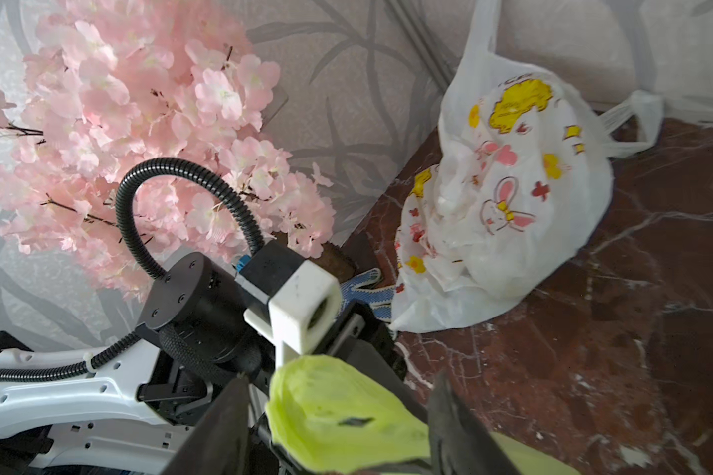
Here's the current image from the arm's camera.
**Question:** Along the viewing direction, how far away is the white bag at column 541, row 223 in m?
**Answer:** The photo places the white bag at column 541, row 223 at a depth of 0.369 meters.

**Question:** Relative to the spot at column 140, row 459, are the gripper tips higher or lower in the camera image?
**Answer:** In the camera image, the gripper tips appear higher than the spot at column 140, row 459.

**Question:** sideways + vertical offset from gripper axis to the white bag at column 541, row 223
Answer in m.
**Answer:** To center the white bag at column 541, row 223 on the tool axis, the gripper moves 0.224 meters right and 0.096 meters down.

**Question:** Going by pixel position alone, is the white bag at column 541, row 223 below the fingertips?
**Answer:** No.

